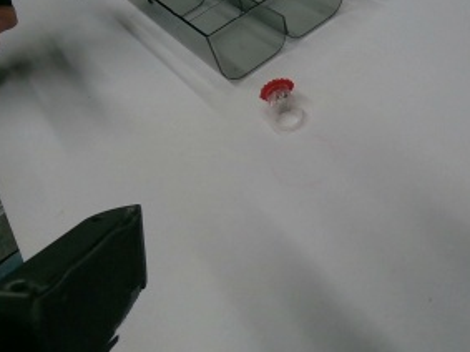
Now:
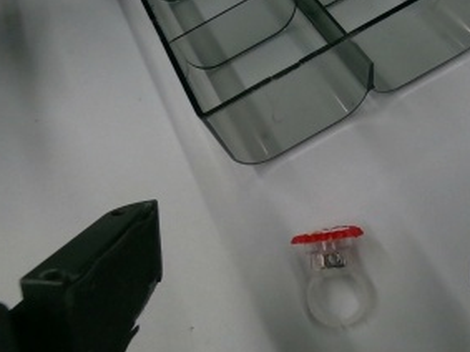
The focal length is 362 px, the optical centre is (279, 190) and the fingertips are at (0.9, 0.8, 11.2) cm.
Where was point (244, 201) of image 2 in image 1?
[230, 98]
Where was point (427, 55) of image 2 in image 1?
[310, 18]
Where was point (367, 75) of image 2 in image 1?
[283, 24]
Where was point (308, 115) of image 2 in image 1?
[256, 46]
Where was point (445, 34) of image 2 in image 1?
[315, 6]
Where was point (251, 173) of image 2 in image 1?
[230, 86]
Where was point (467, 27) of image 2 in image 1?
[327, 2]
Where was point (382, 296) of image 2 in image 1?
[310, 115]
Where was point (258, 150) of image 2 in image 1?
[233, 70]
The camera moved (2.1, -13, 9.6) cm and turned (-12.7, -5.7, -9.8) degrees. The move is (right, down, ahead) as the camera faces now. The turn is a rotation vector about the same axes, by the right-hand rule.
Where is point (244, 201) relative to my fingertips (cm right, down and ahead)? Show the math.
In image 1: (230, 98)
Lens distortion: small
Corrected for the turn = (230, 98) rotated by (12.7, 5.7, 9.8) degrees = (288, 2)
Disparity in y = 2 - 201 = -199 px
Pixels from centre = 2 - 190 = -188 px
Depth = (focal length * move down - pixels from centre * move ahead) / disparity = (362 * (-13) - (-188) * 9.6) / (-199) = (-4706 - (-1804.8)) / (-199) = -2901.2 / (-199) = 14.6 cm
Right of the camera = (x - centre x) * depth / focal length = (244 - 279) * 14.6 / 362 = -1.4 cm
Down from the camera = (y - centre y) * depth / focal length = (201 - 190) * 14.6 / 362 = 0.4 cm
Offset = (right, down, depth) - fingertips = (-1.4, 0.4, 14.6) - (0.9, 0.8, 11.2) = (-2.3, -0.4, 3.4) cm
Between the fingers? no
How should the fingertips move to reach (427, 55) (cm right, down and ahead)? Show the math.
In image 1: (310, 18)
Lens distortion: small
Corrected for the turn = (310, 18) rotated by (12.7, 5.7, 9.8) degrees = (396, -85)
Disparity in y = -85 - 55 = -140 px
Pixels from centre = -85 - 190 = -275 px
Depth = (focal length * move down - pixels from centre * move ahead) / disparity = (362 * (-13) - (-275) * 9.6) / (-140) = (-4706 - (-2640)) / (-140) = -2066 / (-140) = 14.8 cm
Right of the camera = (x - centre x) * depth / focal length = (427 - 279) * 14.8 / 362 = 6.1 cm
Down from the camera = (y - centre y) * depth / focal length = (55 - 190) * 14.8 / 362 = -5.5 cm
Offset = (right, down, depth) - fingertips = (6.1, -5.5, 14.8) - (0.9, 0.8, 11.2) = (5.2, -6.3, 3.6) cm
Between the fingers? no
